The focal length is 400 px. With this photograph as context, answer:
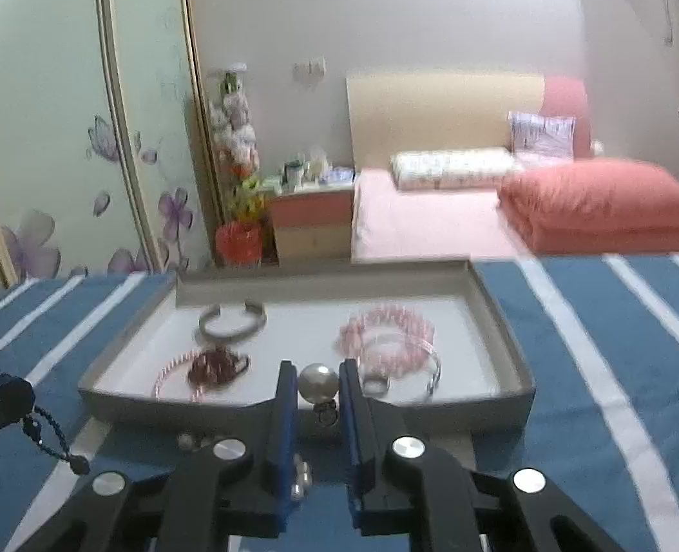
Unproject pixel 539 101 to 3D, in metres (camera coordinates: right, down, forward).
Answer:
(1.177, -1.009, 1.934)

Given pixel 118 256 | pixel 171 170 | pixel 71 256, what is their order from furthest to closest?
pixel 171 170 > pixel 118 256 > pixel 71 256

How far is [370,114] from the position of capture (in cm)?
207.3

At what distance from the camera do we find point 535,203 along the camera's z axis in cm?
114.0

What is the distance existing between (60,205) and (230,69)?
1.295m

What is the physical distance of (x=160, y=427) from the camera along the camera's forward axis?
0.812 feet

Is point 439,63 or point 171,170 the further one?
point 439,63

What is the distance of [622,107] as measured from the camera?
192.8cm

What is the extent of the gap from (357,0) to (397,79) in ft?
1.757

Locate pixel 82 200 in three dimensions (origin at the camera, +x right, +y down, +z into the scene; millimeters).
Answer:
(-925, -276, 1199)

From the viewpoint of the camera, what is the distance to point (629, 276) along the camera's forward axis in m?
0.387

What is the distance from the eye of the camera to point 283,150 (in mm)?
2252

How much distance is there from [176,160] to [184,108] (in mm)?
350

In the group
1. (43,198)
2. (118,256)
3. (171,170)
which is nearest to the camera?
(43,198)

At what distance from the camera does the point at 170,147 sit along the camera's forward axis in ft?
5.925

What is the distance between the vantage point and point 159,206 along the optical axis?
1.705 metres

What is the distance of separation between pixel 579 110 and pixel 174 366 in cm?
249.2

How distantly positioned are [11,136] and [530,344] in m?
1.331

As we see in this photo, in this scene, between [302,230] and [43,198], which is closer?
[43,198]

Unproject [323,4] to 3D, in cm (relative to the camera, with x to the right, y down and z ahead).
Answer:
(-7.2, -154.6, 186.9)

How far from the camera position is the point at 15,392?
0.414 feet

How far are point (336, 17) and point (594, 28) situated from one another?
64.64 inches

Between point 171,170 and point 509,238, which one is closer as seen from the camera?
point 509,238
